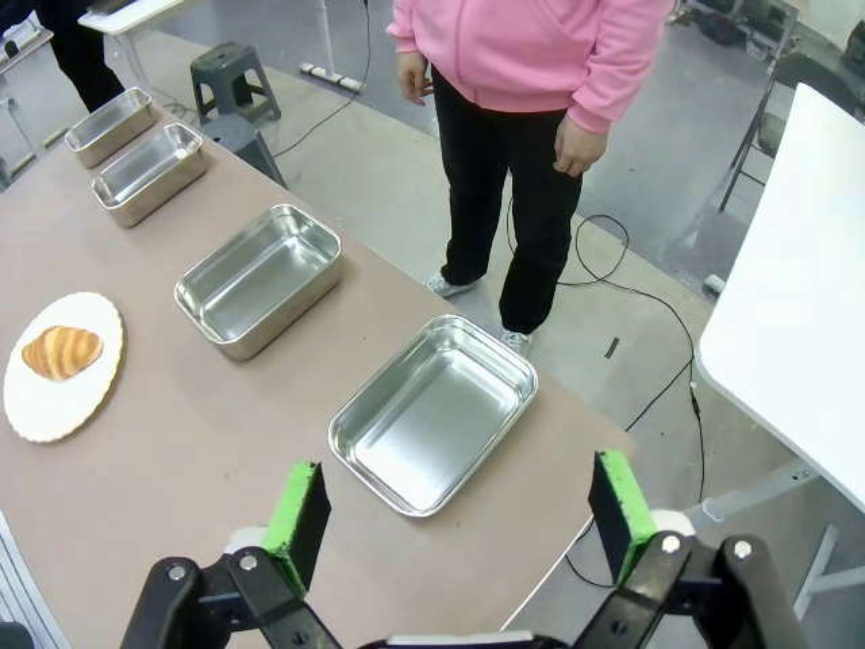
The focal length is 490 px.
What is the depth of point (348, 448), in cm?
45.7
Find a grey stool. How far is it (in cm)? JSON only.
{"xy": [220, 68], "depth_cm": 183.0}
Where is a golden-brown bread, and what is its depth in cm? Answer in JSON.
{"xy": [61, 352], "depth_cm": 48.5}
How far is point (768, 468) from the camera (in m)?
1.290
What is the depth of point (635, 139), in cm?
210.1
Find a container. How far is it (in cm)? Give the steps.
Position in the image: (419, 429)
Edges: (368, 486), (495, 340)
Span in pixels = √((495 − 368)² + (486 − 340)²) = 194 px
True span ≈ 18.7 cm
Distance = focal length × true span / span in pixels = 490 × 18.7 / 194 = 47.2 cm
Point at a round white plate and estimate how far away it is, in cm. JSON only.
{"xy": [46, 409], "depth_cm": 47.8}
